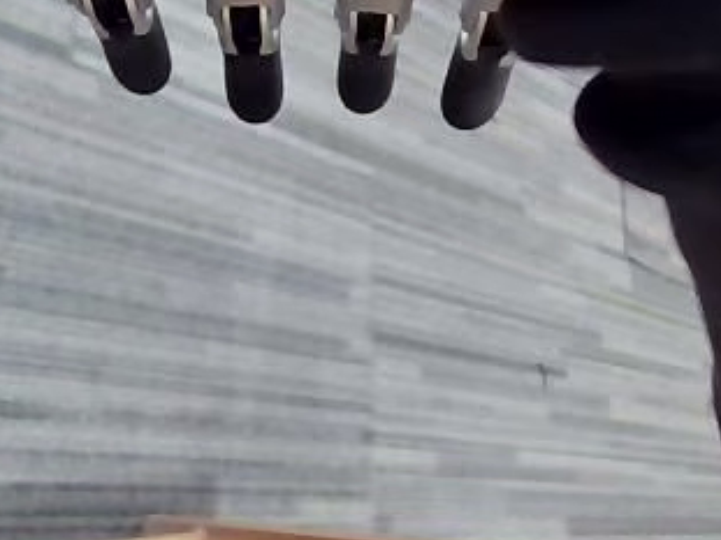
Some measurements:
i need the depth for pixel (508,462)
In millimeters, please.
It's about 987mm away.
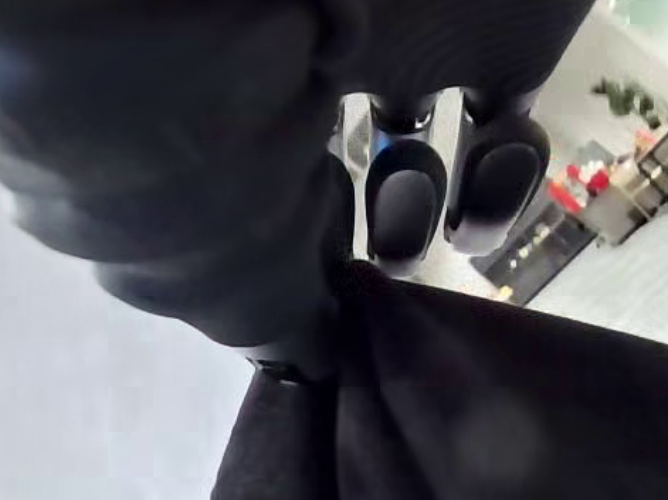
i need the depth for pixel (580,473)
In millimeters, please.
It's about 73mm away.
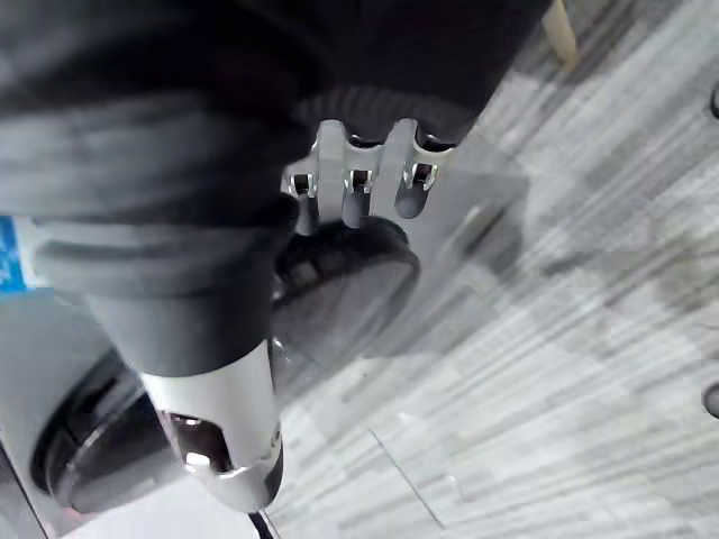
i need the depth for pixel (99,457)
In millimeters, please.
It's about 198mm away.
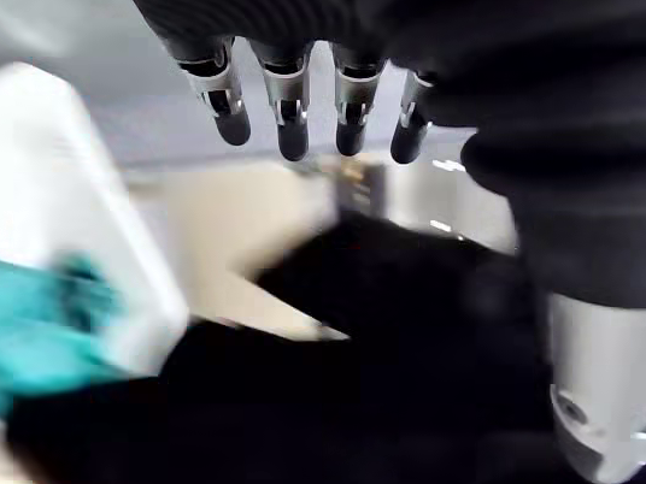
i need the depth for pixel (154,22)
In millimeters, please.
It's about 76mm away.
